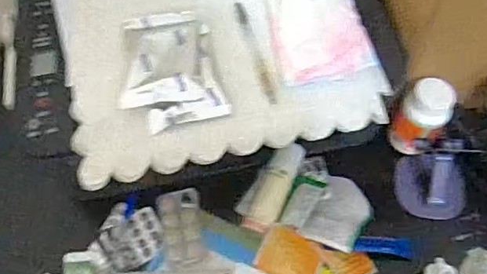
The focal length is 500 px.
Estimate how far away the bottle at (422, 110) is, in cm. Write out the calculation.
Edge pixels: (441, 78), (401, 153)
Actual size across the line of sight ≈ 10.1 cm
Size in pixels = √((441 − 401)² + (153 − 78)²) = 85 px
Distance = focal length × actual size / size in pixels = 500 × 10.1 / 85 = 59.4 cm
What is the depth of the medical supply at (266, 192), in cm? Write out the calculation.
Edge pixels: (302, 147), (246, 227)
Actual size across the line of sight ≈ 11.5 cm
Size in pixels = √((302 − 246)² + (227 − 147)²) = 98 px
Distance = focal length × actual size / size in pixels = 500 × 11.5 / 98 = 58.7 cm
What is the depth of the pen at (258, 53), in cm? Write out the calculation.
Edge pixels: (237, 1), (274, 104)
Actual size across the line of sight ≈ 12.1 cm
Size in pixels = √((274 − 237)² + (104 − 1)²) = 109 px
Distance = focal length × actual size / size in pixels = 500 × 12.1 / 109 = 55.5 cm
